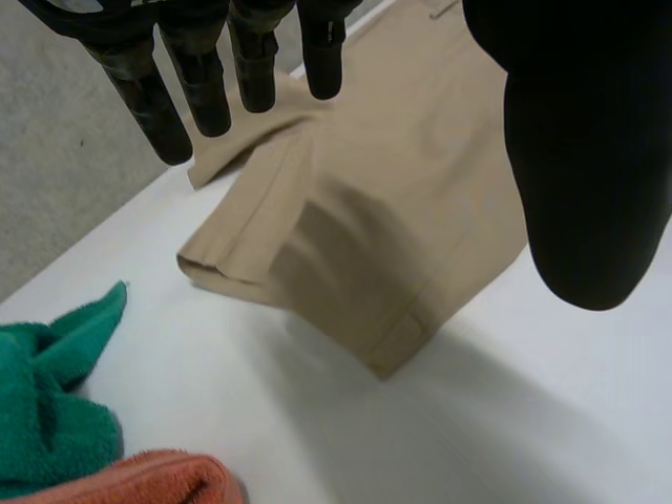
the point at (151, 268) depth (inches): 15.8
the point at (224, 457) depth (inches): 8.1
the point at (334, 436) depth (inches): 7.4
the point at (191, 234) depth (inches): 16.3
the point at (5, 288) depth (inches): 22.8
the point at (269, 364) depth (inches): 9.2
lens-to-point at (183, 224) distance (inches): 17.5
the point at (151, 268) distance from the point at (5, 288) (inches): 13.4
